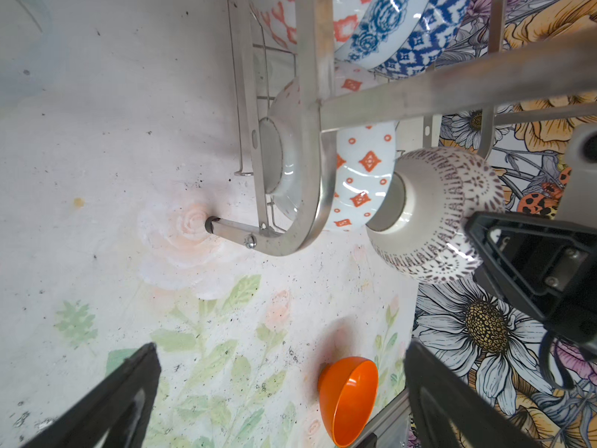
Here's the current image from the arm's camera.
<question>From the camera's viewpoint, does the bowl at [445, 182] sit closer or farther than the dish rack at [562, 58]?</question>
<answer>farther</answer>
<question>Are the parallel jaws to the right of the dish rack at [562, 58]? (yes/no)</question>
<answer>No.</answer>
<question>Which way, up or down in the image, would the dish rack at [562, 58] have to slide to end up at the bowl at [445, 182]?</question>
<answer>down</answer>
